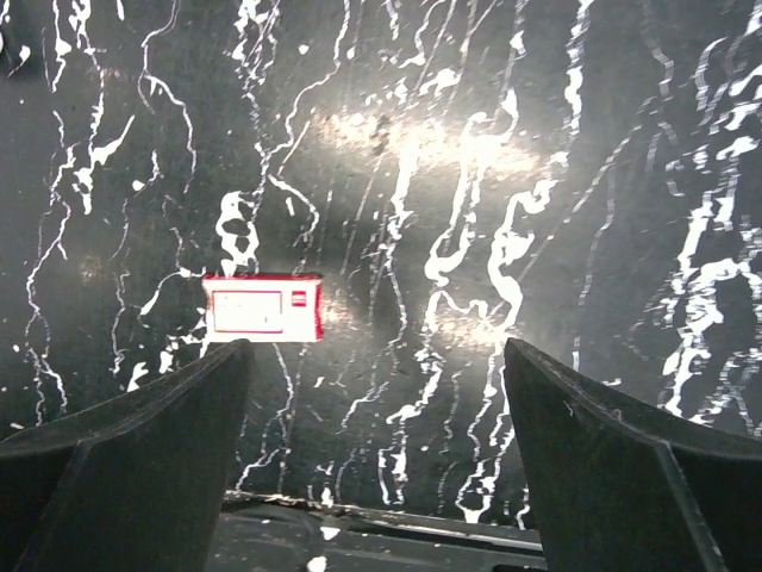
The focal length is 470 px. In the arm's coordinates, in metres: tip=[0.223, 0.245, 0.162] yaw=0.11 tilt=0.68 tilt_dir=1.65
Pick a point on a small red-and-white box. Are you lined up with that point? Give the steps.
Small red-and-white box: at (260, 306)
Spot straight below the gripper: (372, 278)
Offset right in the image ≈ -0.068 m
Offset up in the image ≈ -0.016 m
Image right, in the arm's axes = (cos(yaw), sin(yaw)) = (cos(0.11), sin(0.11)) = (0.994, 0.110)
Image up, in the arm's axes = (-sin(yaw), cos(yaw)) = (-0.110, 0.994)
Move = offset right × image right + offset up × image up = -0.068 × (0.994, 0.110) + (-0.016) × (-0.110, 0.994) = (-0.066, -0.023) m
New position = tip + move = (0.223, 0.245) + (-0.066, -0.023) = (0.157, 0.222) m
Length of the move = √((-0.066)² + (-0.023)²) = 0.070 m
Lined up (within 0.02 m)? 0.070 ≥ 0.02, so no
